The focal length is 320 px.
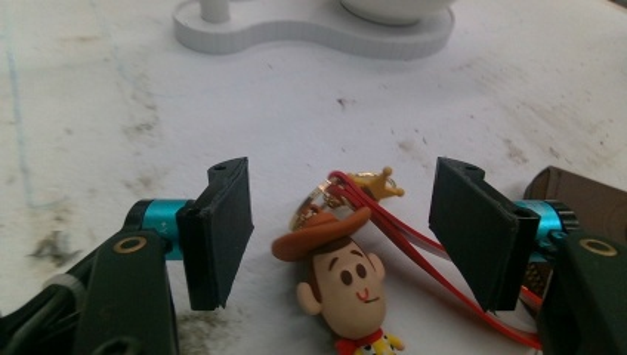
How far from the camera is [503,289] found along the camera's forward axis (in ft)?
0.243

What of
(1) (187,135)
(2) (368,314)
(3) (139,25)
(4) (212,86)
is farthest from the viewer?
(3) (139,25)

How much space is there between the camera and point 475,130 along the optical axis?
21.5 centimetres

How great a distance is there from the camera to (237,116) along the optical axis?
0.618 feet

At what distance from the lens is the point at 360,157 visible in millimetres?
182

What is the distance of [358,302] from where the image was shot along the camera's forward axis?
11.1 cm

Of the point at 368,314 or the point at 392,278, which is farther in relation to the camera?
the point at 392,278

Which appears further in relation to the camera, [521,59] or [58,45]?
[521,59]

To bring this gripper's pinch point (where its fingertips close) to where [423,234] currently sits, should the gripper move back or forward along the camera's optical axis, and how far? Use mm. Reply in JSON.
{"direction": "forward", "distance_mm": 42}

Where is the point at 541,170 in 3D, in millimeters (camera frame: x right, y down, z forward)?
(132, -4, 184)

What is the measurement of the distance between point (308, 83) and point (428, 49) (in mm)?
117

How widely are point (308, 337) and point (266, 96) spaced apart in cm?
14.2

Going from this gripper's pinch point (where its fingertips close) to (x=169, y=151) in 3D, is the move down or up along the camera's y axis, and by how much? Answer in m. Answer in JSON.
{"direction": "up", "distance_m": 0.021}

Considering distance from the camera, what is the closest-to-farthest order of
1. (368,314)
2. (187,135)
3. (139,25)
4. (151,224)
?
1. (151,224)
2. (368,314)
3. (187,135)
4. (139,25)

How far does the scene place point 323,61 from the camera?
24.0 centimetres

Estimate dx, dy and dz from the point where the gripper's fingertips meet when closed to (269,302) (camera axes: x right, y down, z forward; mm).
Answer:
(-27, 41, 11)

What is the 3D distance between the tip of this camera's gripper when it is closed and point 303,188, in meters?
0.051

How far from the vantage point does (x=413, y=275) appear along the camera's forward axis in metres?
0.142

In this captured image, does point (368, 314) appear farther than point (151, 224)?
Yes

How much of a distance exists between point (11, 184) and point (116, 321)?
5.45 inches

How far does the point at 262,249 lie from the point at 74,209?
0.082m

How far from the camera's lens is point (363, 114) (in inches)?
8.17

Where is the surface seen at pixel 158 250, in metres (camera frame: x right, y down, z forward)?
(-0.031, 0.015, 0.064)

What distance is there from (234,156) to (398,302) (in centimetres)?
10.6

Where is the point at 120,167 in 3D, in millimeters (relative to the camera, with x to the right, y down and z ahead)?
(-93, -5, 153)

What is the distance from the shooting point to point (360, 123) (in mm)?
201

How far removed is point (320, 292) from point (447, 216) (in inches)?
2.07
